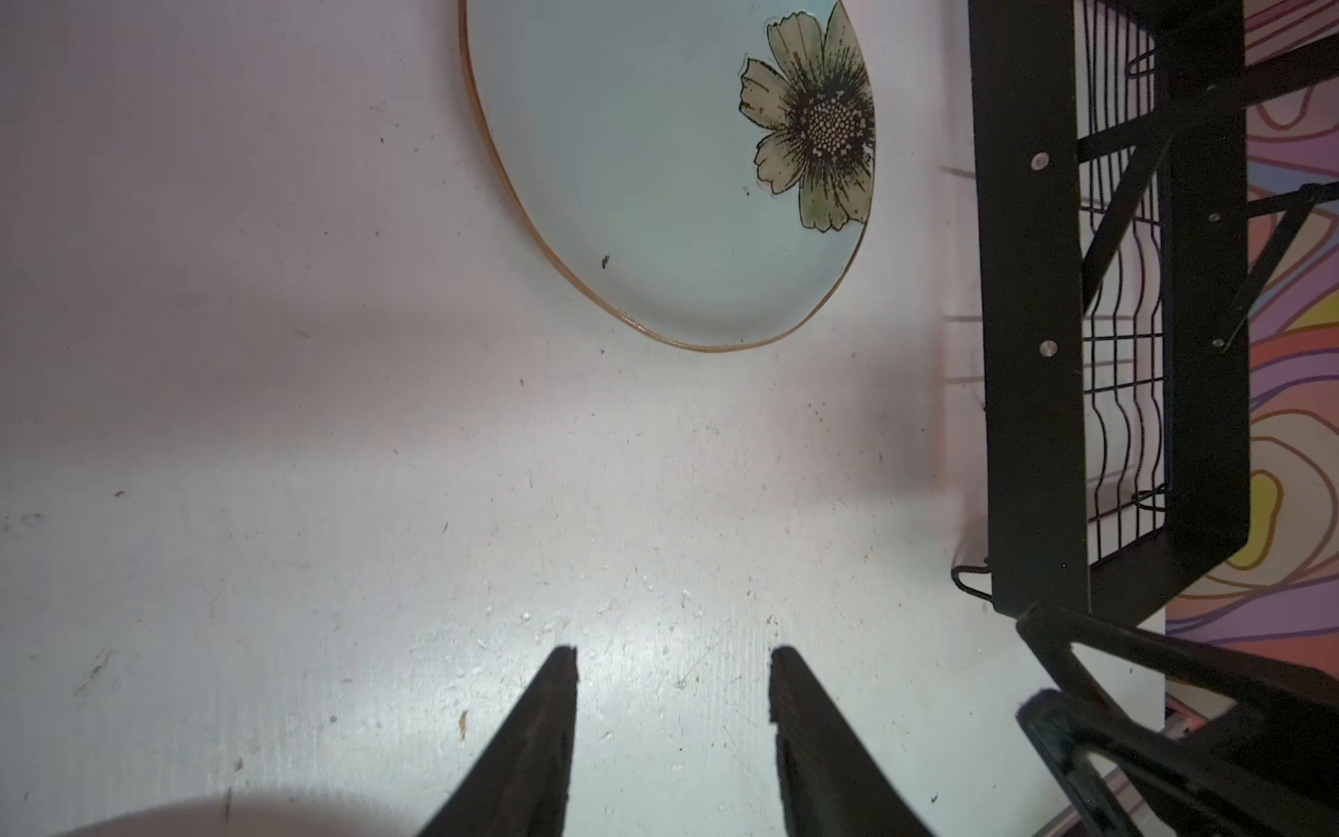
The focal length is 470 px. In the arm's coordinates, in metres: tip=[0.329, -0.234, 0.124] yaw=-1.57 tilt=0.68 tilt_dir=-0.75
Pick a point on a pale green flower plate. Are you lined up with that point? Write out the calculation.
Pale green flower plate: at (676, 123)
Where the gripper would land if lowered straight down: (543, 548)
Gap right in the image ≈ 0.059 m
Gap up in the image ≈ 0.176 m
Image right, in the arm's axes = (cos(yaw), sin(yaw)) = (cos(-1.57), sin(-1.57)) = (0.001, -1.000)
Image up, in the arm's axes = (-sin(yaw), cos(yaw)) = (1.000, 0.001)
Move = gap right * image right + gap up * image up = 0.059 * (0.001, -1.000) + 0.176 * (1.000, 0.001) = (0.176, -0.059) m
Goal = tip + move = (0.329, -0.234) + (0.176, -0.059) = (0.505, -0.293) m
Distance to move = sqrt(0.176^2 + (-0.059)^2) = 0.186 m
Lined up (within 0.02 m)? 0.186 >= 0.02, so no
